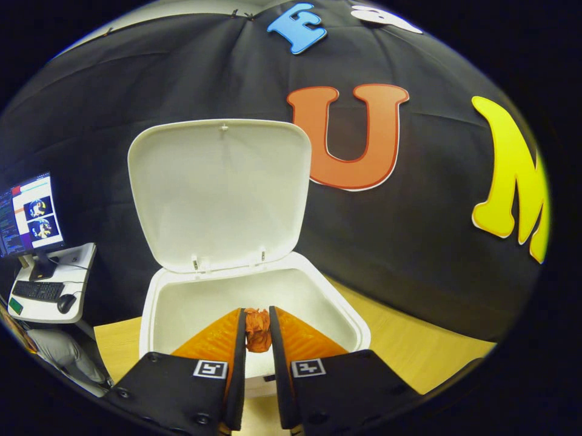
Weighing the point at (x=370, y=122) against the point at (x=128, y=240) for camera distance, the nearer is the point at (x=370, y=122).
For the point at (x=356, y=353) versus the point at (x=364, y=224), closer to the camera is the point at (x=356, y=353).
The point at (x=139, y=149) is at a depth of 5 inches.
